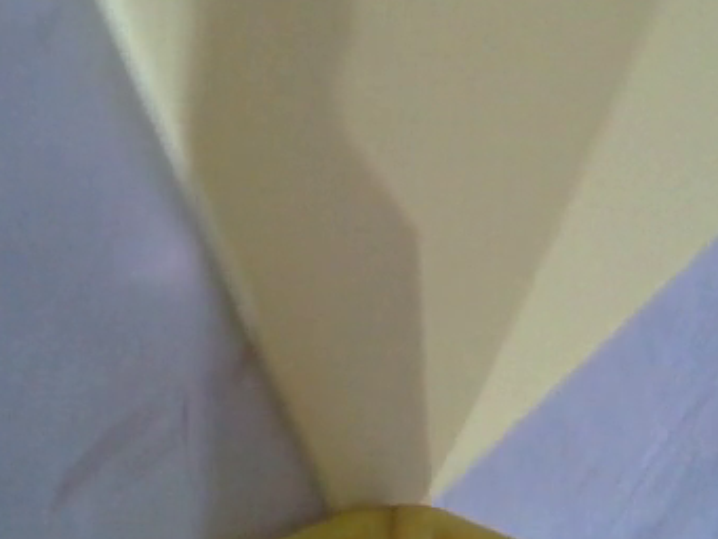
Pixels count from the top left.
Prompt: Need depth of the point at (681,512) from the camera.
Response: 0.138 m

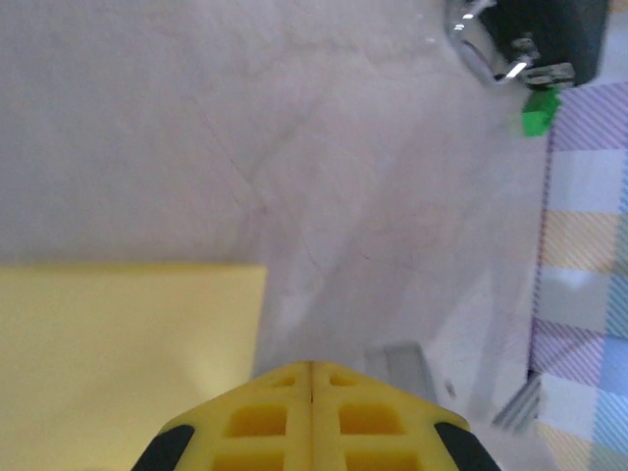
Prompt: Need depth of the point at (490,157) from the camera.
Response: 0.371 m

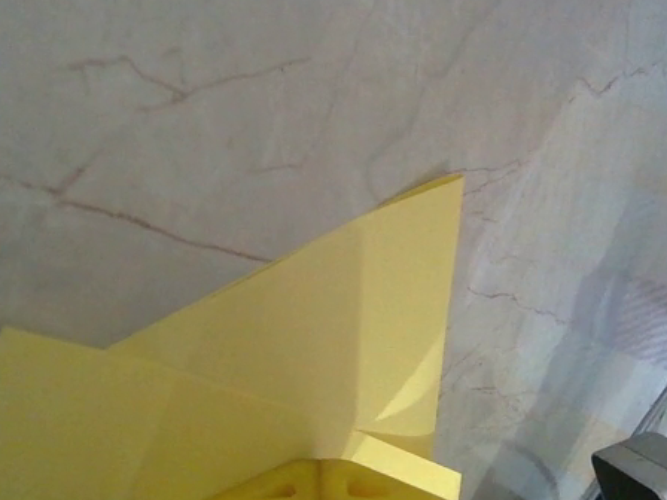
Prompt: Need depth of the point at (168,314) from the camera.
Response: 0.061 m

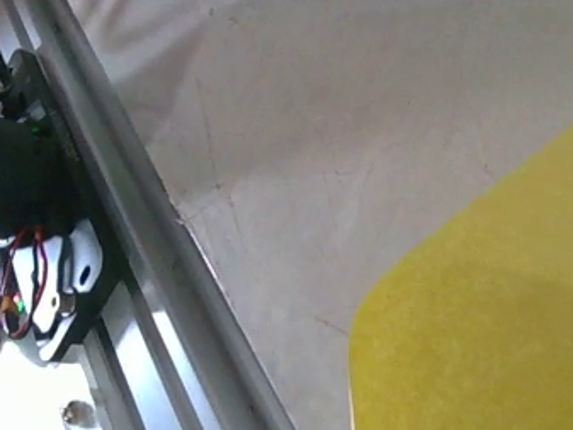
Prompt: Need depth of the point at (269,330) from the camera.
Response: 0.223 m

